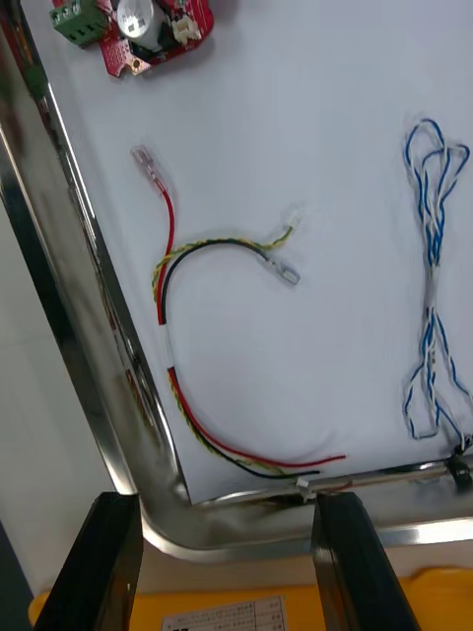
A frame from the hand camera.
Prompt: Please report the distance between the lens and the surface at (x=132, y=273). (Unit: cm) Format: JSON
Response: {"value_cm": 19.2}

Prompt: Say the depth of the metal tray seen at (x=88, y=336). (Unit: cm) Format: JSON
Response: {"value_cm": 17.9}

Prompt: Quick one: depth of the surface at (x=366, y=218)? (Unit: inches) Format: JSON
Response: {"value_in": 6.7}

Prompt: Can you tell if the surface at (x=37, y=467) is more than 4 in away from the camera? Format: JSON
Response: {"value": true}

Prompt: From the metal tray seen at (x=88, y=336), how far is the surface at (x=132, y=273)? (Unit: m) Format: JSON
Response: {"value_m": 0.037}

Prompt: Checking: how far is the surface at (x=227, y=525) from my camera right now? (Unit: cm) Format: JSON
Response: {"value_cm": 20.3}

